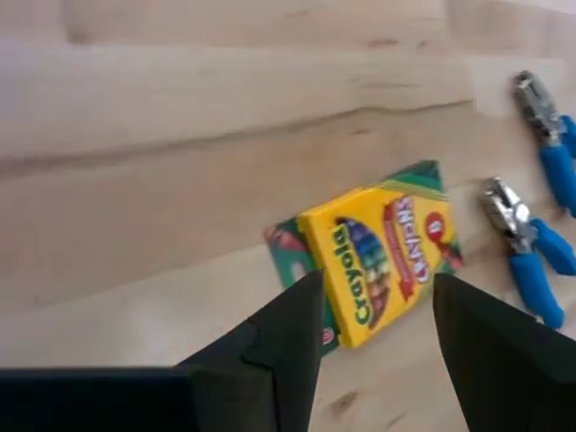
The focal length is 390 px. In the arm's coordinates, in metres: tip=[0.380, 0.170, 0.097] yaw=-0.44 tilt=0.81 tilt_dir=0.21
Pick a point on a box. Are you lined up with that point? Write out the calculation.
Box: at (376, 270)
Spot straight below the gripper: (250, 278)
Gap right in the image ≈ 0.063 m
Gap up in the image ≈ 0.002 m
Image right, in the arm's axes = (cos(yaw), sin(yaw)) = (cos(-0.44), sin(-0.44)) = (0.905, -0.426)
Image up, in the arm's axes = (-sin(yaw), cos(yaw)) = (0.426, 0.905)
Move = gap right × image right + gap up × image up = 0.063 × (0.905, -0.426) + 0.002 × (0.426, 0.905) = (0.058, -0.025) m
Goal = tip + move = (0.380, 0.170) + (0.058, -0.025) = (0.438, 0.145) m
Distance to move = √(0.058² + (-0.025)²) = 0.063 m
Lined up (within 0.02 m)? 0.063 ≥ 0.02, so no
